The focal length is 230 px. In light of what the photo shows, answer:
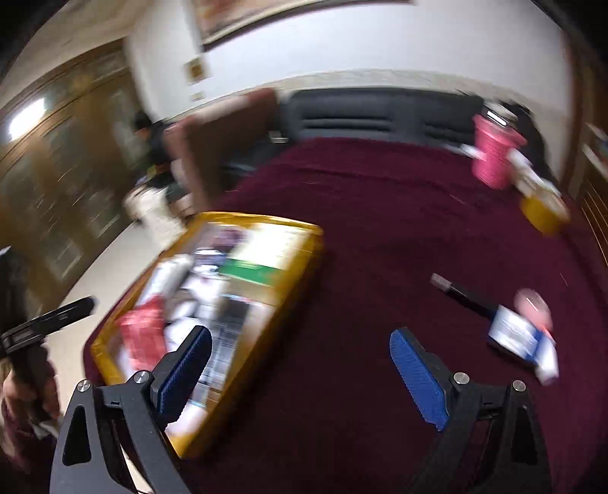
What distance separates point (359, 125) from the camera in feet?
4.158

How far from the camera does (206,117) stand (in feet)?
3.661

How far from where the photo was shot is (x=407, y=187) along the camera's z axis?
40.5 cm

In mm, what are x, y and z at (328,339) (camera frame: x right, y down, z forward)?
(29, 81, 234)

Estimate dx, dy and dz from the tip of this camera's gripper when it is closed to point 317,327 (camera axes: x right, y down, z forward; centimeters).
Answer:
(1.7, 3.5, 11.8)

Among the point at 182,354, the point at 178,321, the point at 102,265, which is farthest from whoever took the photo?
the point at 102,265

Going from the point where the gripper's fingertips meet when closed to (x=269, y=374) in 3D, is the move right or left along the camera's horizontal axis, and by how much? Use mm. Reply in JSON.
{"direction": "left", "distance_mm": 32}

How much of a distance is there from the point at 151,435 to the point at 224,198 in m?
0.516

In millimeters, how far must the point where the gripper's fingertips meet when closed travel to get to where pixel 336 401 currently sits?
114

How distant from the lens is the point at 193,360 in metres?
0.085

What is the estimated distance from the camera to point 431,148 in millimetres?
524

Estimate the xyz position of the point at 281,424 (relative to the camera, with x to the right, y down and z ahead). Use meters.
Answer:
(-0.018, 0.151, 0.179)

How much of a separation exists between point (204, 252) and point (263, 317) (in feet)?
0.498

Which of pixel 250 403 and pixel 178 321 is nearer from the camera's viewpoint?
pixel 250 403

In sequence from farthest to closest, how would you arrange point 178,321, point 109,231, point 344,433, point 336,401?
point 109,231, point 178,321, point 336,401, point 344,433

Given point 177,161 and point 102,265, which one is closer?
point 177,161

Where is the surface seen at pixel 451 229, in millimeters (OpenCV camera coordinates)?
(237, -52, 309)

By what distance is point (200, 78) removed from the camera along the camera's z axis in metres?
1.670

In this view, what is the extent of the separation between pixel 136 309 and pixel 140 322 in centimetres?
3.5

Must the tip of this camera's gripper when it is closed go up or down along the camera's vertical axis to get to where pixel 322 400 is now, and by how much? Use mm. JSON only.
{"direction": "down", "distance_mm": 93}

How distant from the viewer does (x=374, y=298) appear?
0.258 metres

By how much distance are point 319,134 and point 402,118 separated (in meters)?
0.567

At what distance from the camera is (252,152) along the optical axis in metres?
1.382

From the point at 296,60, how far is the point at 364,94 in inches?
26.21

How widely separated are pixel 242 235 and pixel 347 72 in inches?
64.79

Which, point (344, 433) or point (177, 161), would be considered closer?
point (344, 433)

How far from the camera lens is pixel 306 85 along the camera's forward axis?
143.4 cm
